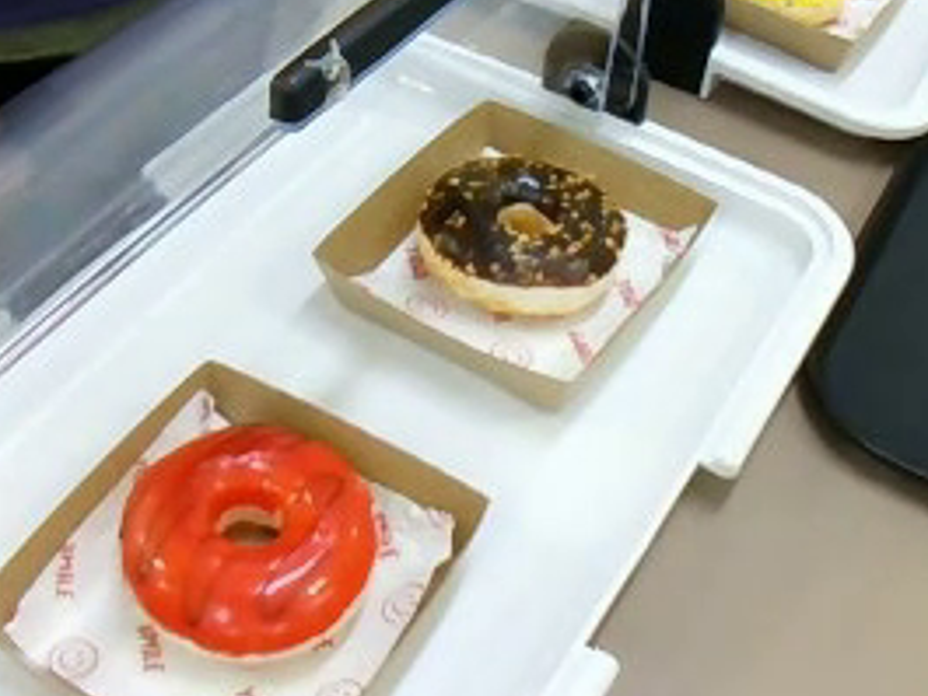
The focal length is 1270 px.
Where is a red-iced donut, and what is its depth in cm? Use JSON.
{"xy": [253, 540], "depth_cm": 43.8}
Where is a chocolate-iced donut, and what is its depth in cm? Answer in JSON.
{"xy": [516, 236], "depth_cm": 55.9}
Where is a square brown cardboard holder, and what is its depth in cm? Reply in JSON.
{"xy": [362, 243], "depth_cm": 56.0}
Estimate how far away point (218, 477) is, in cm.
44.5
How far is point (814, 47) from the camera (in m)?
0.714
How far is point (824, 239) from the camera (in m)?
0.593
